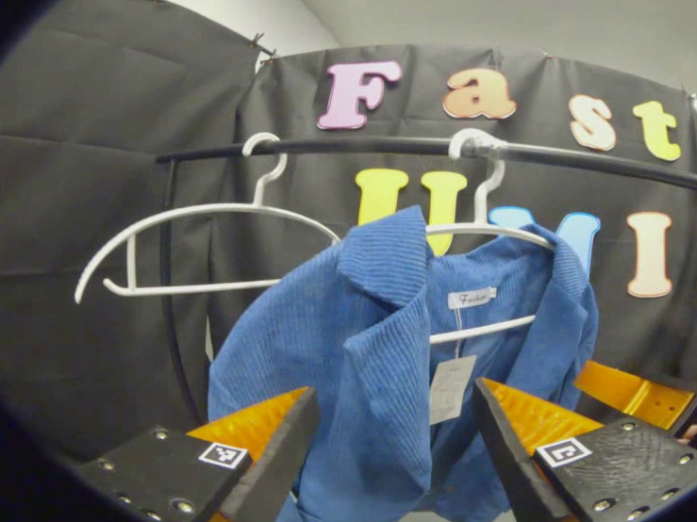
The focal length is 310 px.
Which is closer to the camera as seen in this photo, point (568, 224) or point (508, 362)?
point (508, 362)

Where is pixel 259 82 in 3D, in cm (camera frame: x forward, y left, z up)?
(107.9, 43.1, 87.7)

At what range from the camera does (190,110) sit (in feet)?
2.983

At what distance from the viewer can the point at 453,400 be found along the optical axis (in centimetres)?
29.5

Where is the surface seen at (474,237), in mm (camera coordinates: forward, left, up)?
(890, -398, 79)

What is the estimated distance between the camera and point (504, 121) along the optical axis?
80.3 cm

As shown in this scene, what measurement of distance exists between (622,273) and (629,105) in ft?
2.454

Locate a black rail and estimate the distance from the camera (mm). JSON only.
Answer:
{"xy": [593, 160], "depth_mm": 197}

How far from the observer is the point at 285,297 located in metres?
0.192

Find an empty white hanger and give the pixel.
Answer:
(195, 250)

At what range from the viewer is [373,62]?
93.5 cm

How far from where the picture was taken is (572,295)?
24.9cm

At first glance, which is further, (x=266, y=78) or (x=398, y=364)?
(x=266, y=78)

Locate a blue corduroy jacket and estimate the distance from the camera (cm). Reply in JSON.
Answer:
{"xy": [375, 345], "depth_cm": 17.4}

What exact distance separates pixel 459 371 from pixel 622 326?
0.890 metres

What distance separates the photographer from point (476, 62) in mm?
809

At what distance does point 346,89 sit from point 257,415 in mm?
1167

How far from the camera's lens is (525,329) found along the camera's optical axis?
0.289 metres

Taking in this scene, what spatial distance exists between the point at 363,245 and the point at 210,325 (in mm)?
1138

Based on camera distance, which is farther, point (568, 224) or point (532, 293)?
point (568, 224)
